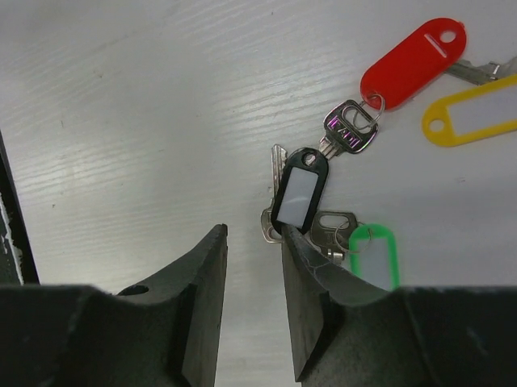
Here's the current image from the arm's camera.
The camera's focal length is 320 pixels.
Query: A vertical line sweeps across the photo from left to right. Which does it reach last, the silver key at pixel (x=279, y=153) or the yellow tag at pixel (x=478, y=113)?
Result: the yellow tag
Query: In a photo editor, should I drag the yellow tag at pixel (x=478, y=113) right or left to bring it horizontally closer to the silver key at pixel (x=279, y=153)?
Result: left
